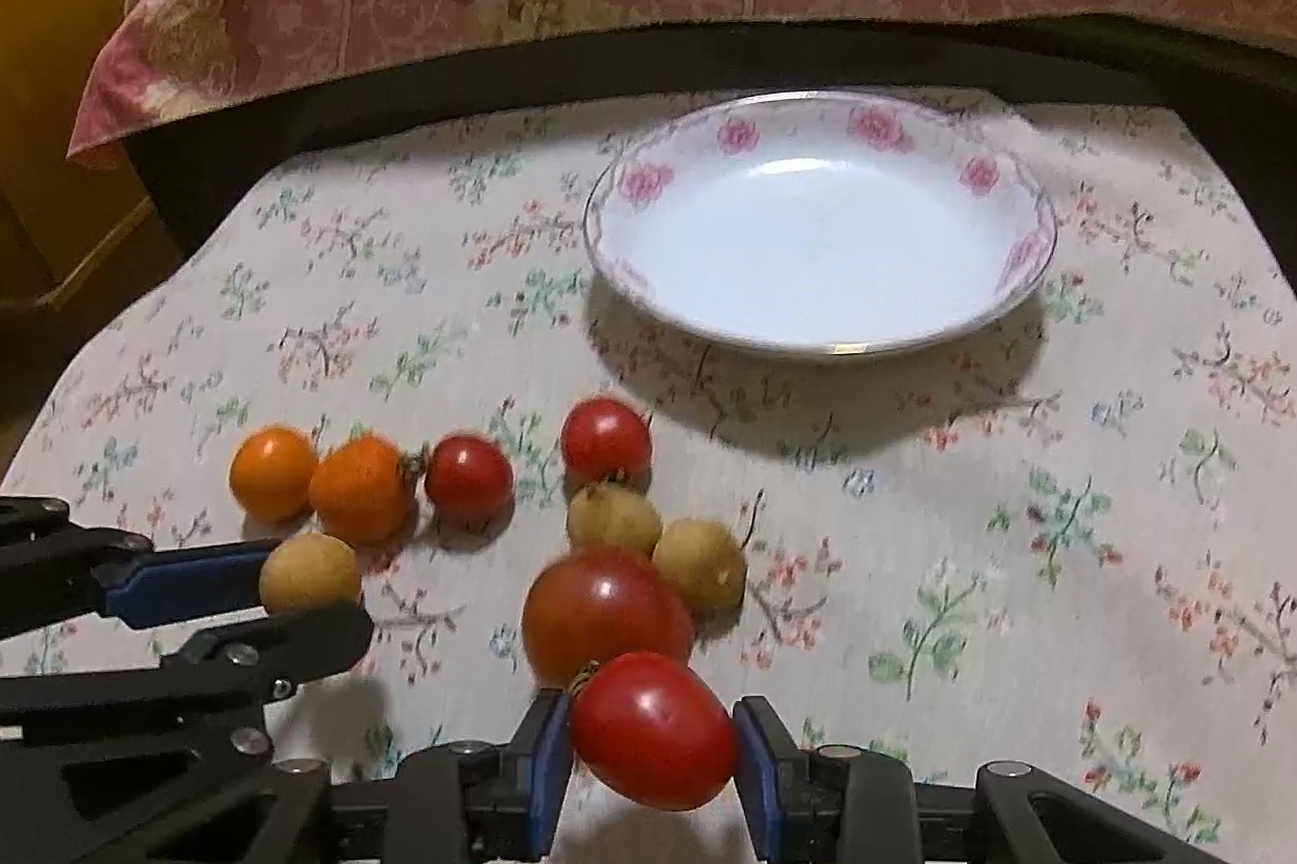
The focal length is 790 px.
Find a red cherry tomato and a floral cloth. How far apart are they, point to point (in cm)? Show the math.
Red cherry tomato: at (650, 728), depth ≈ 12.7 cm
Floral cloth: at (1093, 538), depth ≈ 20.8 cm
Difference across the image ≈ 13.6 cm
Depth difference = 20.8 − 12.7 = 8.1 cm
Distance = √(difference across the image² + depth difference²) = √(13.6² + 8.1²) = 15.8 cm
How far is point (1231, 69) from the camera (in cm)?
28.5
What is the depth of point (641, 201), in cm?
30.7
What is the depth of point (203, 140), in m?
0.442
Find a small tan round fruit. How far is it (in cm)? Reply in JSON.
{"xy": [311, 567], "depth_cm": 17.5}
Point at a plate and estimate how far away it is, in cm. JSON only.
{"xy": [812, 225], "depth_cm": 30.2}
